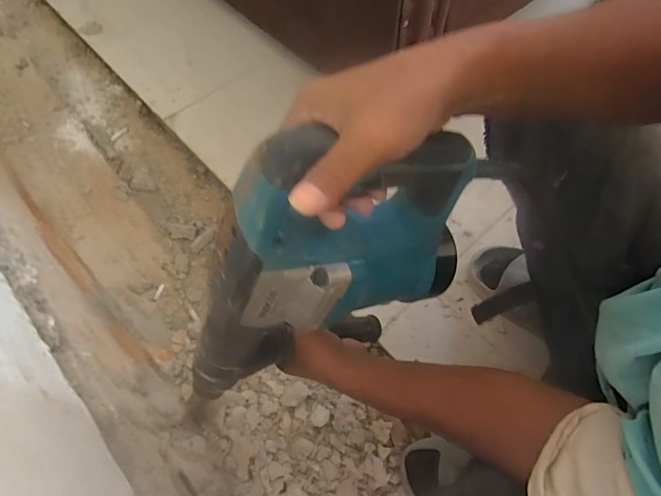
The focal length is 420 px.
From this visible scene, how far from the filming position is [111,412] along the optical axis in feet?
1.391

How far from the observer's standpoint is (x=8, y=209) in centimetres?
60.5

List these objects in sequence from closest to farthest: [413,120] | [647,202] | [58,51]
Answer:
1. [413,120]
2. [647,202]
3. [58,51]

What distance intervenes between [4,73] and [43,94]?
0.406 ft

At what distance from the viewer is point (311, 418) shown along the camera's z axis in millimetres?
621

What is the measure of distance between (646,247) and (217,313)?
40.3cm

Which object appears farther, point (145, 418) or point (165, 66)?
point (165, 66)

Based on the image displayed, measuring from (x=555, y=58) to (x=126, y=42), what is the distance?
3.150ft

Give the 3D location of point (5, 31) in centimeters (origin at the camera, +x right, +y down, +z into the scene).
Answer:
(-79.0, -52.7, 102.2)

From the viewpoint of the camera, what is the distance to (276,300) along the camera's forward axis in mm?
328

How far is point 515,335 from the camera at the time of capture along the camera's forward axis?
654 millimetres

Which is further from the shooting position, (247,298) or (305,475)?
(305,475)

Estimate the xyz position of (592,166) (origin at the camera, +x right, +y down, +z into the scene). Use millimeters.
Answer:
(254, -79, 408)

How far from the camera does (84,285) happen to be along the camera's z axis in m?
0.652

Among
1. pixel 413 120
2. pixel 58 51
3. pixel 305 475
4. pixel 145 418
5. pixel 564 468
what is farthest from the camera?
pixel 58 51

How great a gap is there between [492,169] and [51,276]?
1.838 ft

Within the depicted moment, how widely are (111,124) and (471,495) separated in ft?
3.049

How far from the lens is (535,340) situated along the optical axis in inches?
25.47

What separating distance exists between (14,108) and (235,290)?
3.040 ft

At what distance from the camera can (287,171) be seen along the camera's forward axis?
23.6cm

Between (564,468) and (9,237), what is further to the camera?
(9,237)

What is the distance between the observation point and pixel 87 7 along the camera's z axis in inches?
40.04

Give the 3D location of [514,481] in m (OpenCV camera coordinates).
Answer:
(0.145, 0.183, 0.330)
